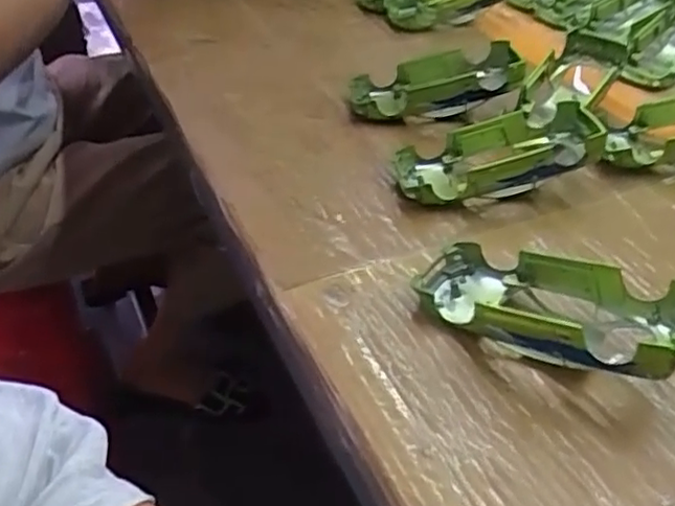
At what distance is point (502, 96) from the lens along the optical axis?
517 millimetres

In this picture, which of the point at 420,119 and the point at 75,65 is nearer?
the point at 420,119

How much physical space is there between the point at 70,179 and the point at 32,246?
0.118 meters

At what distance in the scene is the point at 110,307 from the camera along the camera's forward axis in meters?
1.275

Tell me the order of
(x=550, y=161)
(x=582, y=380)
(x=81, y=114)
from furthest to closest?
(x=81, y=114), (x=550, y=161), (x=582, y=380)

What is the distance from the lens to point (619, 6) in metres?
0.681

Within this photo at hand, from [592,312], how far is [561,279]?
23 mm

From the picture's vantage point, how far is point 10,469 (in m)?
0.245

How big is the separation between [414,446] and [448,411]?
26 mm

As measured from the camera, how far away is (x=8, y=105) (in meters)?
0.760

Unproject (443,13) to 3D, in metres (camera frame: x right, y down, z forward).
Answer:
(0.107, -0.242, 0.687)

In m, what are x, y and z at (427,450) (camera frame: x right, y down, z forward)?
(0.038, 0.084, 0.292)

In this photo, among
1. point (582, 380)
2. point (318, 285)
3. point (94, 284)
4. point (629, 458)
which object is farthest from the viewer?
point (94, 284)

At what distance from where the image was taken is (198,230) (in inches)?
34.09

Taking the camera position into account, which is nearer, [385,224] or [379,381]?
[379,381]

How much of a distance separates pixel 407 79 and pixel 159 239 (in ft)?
1.394

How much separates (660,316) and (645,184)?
6.83 inches

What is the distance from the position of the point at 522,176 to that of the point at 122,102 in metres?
0.626

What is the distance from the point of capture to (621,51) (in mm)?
561

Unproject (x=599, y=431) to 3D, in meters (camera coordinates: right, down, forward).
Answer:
(0.118, 0.081, 0.308)

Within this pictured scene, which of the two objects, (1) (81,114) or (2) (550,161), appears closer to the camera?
(2) (550,161)

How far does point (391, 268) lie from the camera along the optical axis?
0.388 meters

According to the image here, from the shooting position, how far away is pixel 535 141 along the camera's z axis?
1.518 feet
